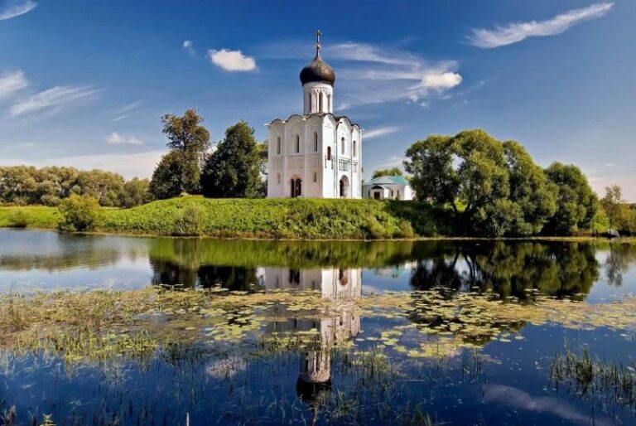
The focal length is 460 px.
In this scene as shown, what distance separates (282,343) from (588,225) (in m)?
41.4

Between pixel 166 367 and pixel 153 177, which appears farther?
pixel 153 177

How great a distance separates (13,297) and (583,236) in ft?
134

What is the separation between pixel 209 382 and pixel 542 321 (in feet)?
24.2

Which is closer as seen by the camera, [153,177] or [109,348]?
[109,348]

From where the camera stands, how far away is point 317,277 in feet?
52.1

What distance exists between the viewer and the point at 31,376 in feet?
21.8

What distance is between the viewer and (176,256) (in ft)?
70.4

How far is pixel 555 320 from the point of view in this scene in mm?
10164

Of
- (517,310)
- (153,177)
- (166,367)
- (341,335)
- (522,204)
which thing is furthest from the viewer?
(153,177)

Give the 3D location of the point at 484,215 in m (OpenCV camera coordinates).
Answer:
(13.08, 0.16, 35.88)

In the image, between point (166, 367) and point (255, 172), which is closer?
point (166, 367)

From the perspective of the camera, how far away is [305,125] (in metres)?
41.1

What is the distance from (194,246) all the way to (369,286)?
14.9 metres

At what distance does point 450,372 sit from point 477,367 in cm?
52

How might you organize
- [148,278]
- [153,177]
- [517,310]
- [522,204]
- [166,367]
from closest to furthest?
[166,367]
[517,310]
[148,278]
[522,204]
[153,177]

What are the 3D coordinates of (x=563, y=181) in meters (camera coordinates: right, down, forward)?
(22.08, -2.87, 40.94)

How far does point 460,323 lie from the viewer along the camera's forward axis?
9.70m

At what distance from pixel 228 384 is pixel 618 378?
565cm

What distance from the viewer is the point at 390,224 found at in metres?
35.3

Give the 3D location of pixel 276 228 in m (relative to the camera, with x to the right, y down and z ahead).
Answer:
(-3.07, 1.12, 33.41)

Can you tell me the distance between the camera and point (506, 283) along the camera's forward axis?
49.5 ft

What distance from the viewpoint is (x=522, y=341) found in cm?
858
